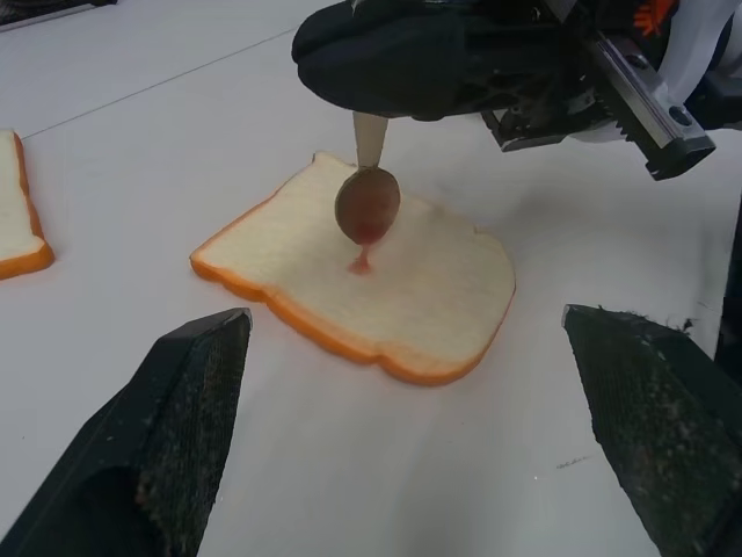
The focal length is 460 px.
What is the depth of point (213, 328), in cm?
8.3
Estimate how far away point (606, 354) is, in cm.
8.5
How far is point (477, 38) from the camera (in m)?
0.117
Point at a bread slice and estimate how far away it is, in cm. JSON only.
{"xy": [423, 316], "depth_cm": 21.2}
